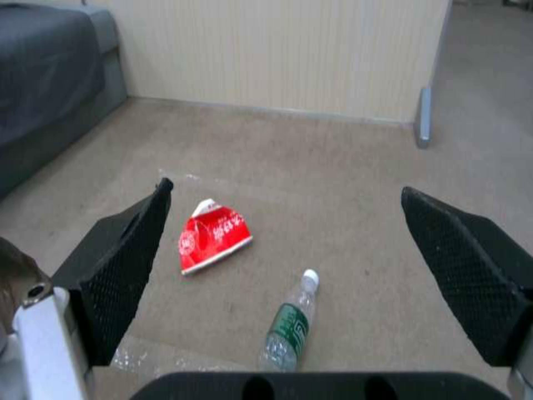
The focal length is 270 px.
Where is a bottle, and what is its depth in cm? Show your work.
Position in the image: (280, 354)
Edge pixels: (275, 316), (309, 327)
Apparent size = √((309 − 275)² + (327 − 316)²) = 36 px
True size ≈ 5.9 cm
Depth = focal length × true size ÷ apparent size = 270 × 5.9 ÷ 36 = 44.2 cm
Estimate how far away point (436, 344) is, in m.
0.467
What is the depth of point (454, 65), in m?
1.459
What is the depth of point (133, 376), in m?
0.447
